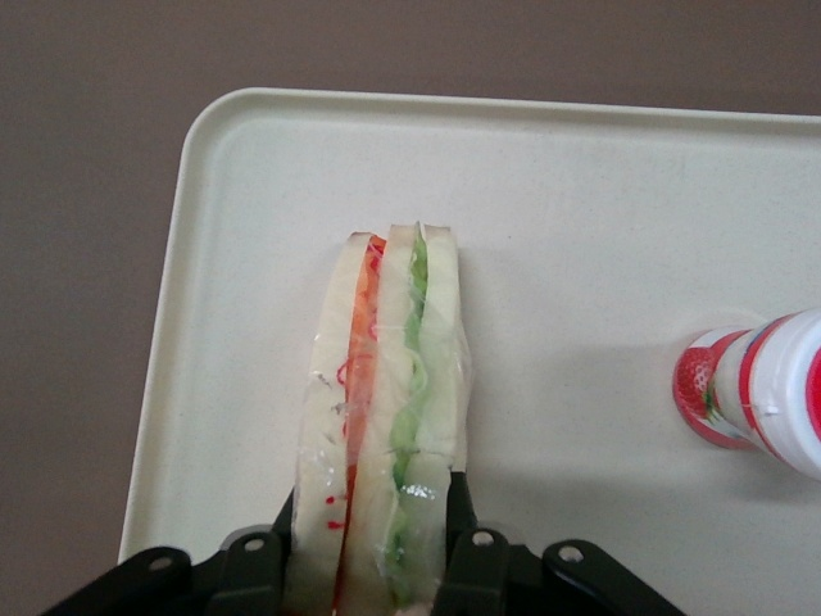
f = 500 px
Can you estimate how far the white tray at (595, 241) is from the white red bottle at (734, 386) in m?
0.087 metres.
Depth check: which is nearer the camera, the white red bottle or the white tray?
The white red bottle.
